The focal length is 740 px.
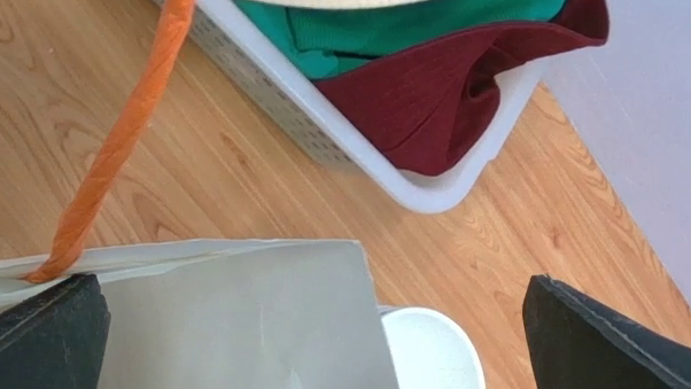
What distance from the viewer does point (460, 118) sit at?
0.416m

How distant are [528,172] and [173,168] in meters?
0.299

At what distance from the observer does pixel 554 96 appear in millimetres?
625

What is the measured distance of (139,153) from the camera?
0.414 meters

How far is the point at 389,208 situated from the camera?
1.680ft

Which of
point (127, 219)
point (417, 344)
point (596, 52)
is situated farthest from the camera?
point (596, 52)

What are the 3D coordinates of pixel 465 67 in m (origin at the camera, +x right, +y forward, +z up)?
(0.059, 0.371, 0.063)

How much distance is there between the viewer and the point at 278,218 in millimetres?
461

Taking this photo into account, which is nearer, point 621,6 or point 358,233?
point 358,233

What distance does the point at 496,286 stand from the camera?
561 millimetres

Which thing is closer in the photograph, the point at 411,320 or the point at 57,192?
the point at 411,320

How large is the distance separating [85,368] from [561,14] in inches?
14.05

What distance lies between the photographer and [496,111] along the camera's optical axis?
1.389 feet

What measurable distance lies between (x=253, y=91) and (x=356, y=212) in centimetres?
11.6

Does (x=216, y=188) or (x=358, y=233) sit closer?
(x=216, y=188)

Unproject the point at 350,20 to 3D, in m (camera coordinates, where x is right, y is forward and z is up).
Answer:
(0.002, 0.354, 0.083)

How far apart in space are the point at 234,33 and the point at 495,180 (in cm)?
29.5

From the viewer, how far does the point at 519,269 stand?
57.8 centimetres

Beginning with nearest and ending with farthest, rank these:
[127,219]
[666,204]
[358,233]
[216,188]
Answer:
[127,219]
[216,188]
[358,233]
[666,204]

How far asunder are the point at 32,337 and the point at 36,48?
318 millimetres

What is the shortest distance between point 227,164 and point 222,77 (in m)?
0.054

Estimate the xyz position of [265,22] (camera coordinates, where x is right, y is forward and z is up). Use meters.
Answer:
(-0.038, 0.351, 0.081)

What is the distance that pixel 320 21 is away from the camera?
35.3 cm
